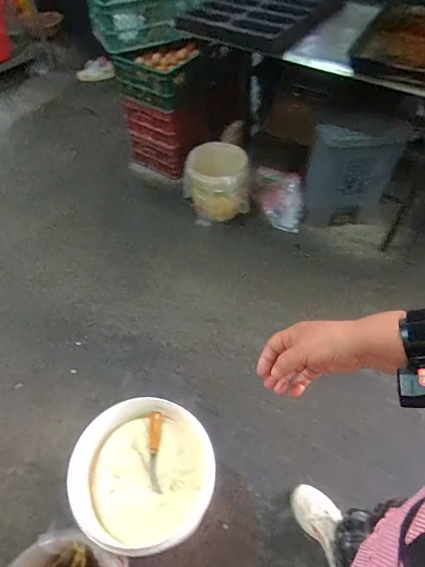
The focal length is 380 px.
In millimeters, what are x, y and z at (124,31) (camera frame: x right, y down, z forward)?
(-374, -1069, 1620)

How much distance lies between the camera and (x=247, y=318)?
1.532m

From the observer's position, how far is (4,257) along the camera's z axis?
1731 mm

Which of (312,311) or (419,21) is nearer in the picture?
(419,21)

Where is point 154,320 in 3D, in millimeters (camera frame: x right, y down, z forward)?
(-222, 144, 1471)

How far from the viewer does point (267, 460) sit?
3.927ft

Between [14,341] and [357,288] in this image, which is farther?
[357,288]

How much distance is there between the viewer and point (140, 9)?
1.548 meters

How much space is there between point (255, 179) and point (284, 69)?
543 mm

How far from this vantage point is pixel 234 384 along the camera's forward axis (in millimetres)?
1326

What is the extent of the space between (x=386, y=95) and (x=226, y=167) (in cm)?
68.9

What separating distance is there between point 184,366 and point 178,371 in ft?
0.086

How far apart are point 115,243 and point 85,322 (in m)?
0.383

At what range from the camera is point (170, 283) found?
5.280 feet

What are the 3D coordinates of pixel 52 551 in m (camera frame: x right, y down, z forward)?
(-0.355, 0.597, 0.853)

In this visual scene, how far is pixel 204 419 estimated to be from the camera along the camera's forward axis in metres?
1.259

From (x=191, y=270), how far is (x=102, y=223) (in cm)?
45.5

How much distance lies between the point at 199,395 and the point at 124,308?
0.468 m

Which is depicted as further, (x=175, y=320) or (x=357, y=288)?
(x=357, y=288)

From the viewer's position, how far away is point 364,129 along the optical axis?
5.252 feet

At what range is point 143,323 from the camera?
57.29 inches

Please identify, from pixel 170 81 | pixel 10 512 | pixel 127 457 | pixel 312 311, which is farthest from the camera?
pixel 312 311

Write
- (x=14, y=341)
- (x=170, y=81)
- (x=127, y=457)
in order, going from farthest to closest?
1. (x=170, y=81)
2. (x=14, y=341)
3. (x=127, y=457)
